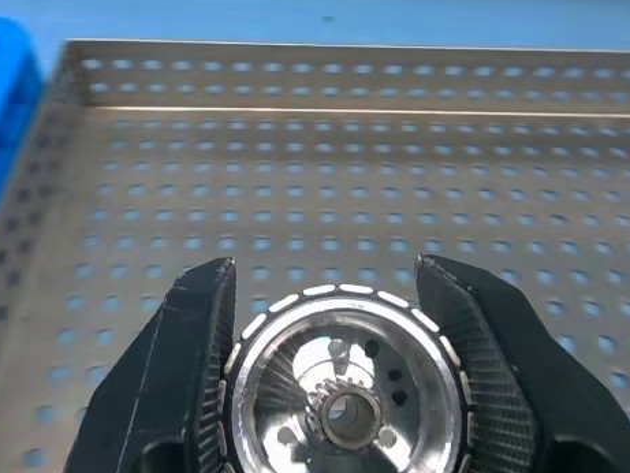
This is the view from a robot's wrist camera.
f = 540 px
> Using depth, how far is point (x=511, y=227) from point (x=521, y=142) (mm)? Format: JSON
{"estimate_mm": 55}
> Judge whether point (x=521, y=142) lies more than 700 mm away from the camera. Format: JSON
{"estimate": false}
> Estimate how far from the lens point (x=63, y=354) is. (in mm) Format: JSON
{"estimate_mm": 203}
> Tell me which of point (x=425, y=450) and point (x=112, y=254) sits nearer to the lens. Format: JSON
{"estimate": "point (x=425, y=450)"}
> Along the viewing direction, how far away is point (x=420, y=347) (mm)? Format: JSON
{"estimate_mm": 80}
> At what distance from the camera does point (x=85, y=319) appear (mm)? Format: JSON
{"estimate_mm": 213}
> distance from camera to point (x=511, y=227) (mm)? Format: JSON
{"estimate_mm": 264}
